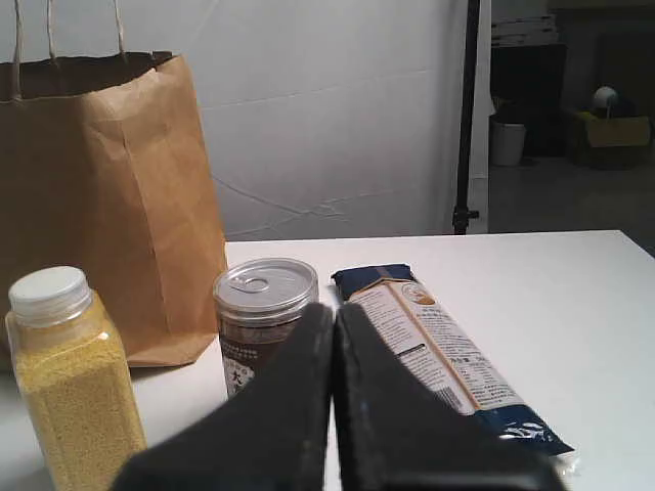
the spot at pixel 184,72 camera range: 441 millimeters
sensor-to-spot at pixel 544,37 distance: 3929 millimeters
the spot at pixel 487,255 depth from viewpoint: 669 millimeters
